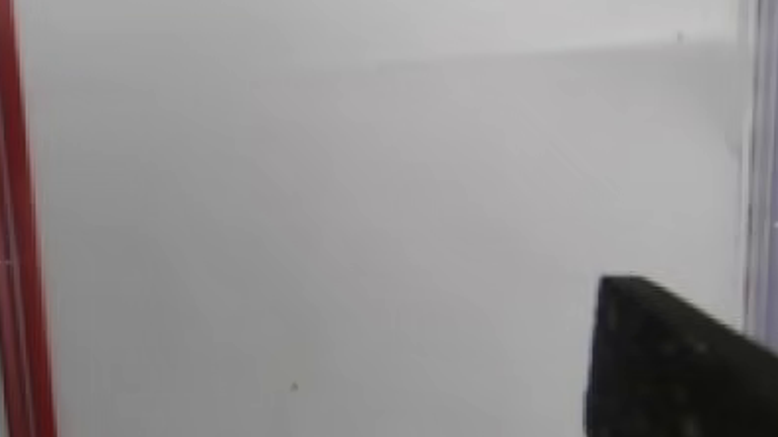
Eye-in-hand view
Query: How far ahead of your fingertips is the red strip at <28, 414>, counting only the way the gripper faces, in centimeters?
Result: 7.6cm.
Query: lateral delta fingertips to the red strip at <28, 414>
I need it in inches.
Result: 2.0in left.
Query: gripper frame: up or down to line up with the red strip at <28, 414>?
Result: Down.
